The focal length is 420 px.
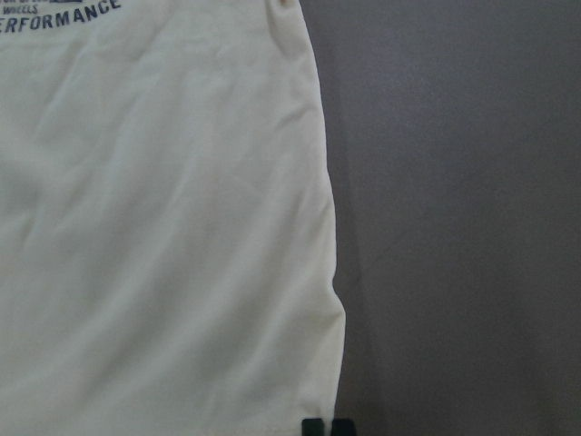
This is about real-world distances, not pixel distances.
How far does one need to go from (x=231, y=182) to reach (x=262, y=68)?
64 millimetres

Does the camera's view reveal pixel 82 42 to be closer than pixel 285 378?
No

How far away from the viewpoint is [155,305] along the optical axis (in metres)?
0.174

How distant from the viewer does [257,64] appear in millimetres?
215

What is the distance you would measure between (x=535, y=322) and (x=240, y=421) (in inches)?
5.01

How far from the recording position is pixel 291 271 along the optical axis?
0.178 meters

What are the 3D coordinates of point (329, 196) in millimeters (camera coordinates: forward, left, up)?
(189, -17, 9)

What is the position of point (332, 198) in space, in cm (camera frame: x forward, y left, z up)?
(18.9, -1.9, 0.8)

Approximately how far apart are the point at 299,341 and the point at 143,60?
0.160 meters

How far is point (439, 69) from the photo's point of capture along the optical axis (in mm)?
220

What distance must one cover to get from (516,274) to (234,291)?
0.122 m

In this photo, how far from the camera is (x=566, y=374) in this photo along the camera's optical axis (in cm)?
16.9

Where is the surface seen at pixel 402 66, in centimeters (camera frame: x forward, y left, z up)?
(22.0, -5.8, 7.9)

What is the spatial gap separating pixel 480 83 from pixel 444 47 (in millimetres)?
28

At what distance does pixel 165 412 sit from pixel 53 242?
8.8 centimetres

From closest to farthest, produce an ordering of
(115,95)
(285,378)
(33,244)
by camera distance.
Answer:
(285,378) → (33,244) → (115,95)

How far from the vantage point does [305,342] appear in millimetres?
167

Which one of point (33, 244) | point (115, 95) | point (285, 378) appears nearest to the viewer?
point (285, 378)

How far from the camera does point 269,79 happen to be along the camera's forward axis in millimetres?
212

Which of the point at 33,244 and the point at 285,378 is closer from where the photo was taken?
the point at 285,378

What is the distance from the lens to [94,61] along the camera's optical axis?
214mm

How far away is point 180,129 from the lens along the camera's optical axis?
0.664ft
